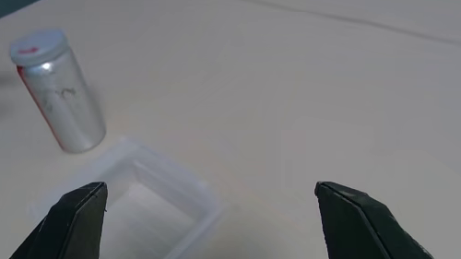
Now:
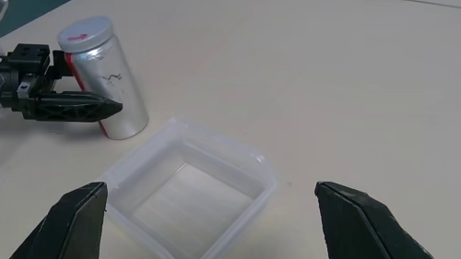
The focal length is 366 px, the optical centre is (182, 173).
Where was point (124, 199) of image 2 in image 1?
hidden
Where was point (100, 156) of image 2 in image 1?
[52, 169]
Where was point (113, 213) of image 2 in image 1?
hidden
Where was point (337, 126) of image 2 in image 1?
[286, 150]
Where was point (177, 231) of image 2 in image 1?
[120, 252]
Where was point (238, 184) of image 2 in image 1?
[185, 206]
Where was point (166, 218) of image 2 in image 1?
[111, 238]
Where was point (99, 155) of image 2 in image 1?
[51, 168]
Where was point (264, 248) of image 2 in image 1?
out of view
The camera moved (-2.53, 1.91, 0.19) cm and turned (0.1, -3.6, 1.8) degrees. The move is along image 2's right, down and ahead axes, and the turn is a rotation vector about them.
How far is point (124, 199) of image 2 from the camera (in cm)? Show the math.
Match in image 1: hidden, so can't triangulate
Depth ≈ 33.3 cm
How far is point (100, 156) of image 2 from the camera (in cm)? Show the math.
Match in image 1: (52, 169)
Lens distortion: small
Without the rotation = (52, 169) rotated by (-0.1, 3.6, -1.8) degrees = (77, 173)
Parallax in x = 77 − 100 = -23 px
Pixels from centre = 77 − 182 = -105 px
Depth = (focal length × move right − pixels from centre × move ahead) ÷ parallax = (366 × (-2.53) − (-105) × 0.19) ÷ (-23) = (-925.98 − (-19.95)) ÷ (-23) = -906.03 ÷ (-23) = 39.4 cm
